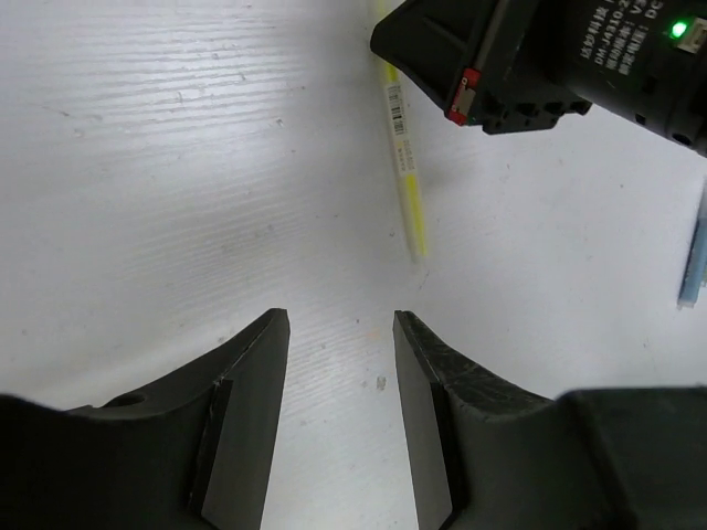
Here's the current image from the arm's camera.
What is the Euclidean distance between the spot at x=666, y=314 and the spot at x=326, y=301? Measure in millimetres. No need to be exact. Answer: ~320 mm
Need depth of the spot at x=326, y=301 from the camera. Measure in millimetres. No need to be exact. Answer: ~223 mm
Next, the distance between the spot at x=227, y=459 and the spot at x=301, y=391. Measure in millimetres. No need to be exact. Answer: ~141 mm
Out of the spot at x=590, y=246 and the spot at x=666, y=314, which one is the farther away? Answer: the spot at x=666, y=314
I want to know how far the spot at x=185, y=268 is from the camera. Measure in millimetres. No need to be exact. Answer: ~191 mm
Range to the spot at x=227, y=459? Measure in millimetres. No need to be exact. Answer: ~81 mm
